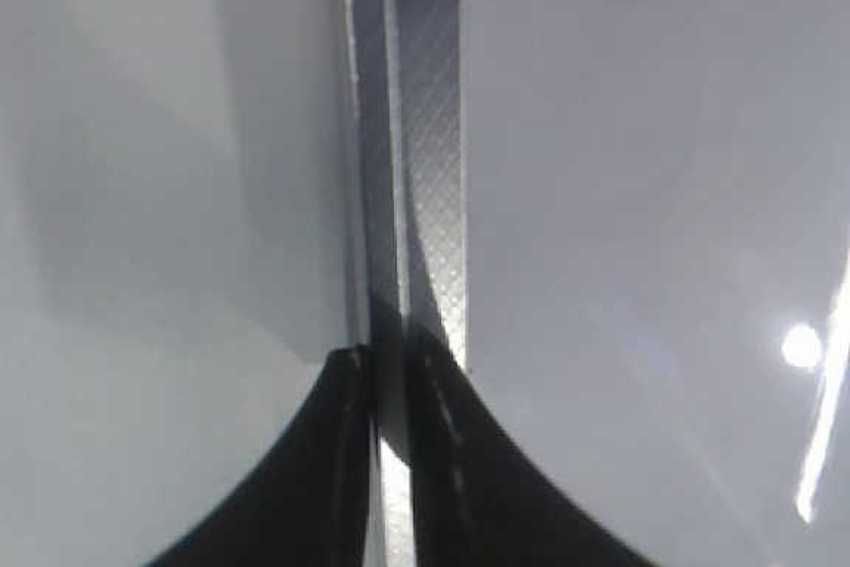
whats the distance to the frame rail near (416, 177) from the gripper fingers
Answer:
About 3.9 centimetres.
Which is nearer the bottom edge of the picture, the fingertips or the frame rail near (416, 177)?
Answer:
The fingertips.
